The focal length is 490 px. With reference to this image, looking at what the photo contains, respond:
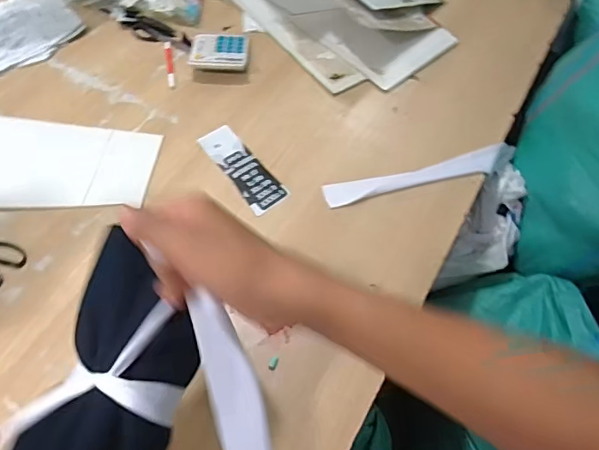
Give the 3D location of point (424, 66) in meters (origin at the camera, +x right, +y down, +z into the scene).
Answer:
(0.275, -0.351, 1.070)

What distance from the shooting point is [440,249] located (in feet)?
2.677

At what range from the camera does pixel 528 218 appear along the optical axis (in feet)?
3.428

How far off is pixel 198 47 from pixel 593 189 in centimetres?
83.2

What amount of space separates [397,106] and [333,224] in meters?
0.338

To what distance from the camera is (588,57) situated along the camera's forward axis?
935 millimetres

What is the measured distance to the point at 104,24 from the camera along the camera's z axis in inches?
41.29

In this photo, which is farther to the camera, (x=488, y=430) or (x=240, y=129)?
(x=240, y=129)

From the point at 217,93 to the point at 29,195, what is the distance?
0.406 metres

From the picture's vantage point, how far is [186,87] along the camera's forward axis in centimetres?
98.9

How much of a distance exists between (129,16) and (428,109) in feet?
2.259

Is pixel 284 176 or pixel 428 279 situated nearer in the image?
pixel 428 279

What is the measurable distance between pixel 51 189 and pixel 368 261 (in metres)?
0.571

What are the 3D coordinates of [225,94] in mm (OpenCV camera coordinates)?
(-153, -270, 991)

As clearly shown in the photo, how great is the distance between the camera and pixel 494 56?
1.116m

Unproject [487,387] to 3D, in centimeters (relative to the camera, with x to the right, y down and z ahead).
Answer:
(11.9, 10.2, 31.7)

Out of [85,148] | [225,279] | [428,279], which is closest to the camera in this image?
[225,279]

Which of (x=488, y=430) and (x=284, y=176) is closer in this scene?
(x=488, y=430)

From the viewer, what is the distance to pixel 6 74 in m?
0.967

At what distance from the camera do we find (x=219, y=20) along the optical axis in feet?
3.698

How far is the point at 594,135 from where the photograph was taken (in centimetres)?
91.3

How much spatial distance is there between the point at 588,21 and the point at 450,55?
0.549 metres

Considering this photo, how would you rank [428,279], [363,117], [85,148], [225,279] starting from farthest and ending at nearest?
[363,117]
[85,148]
[428,279]
[225,279]
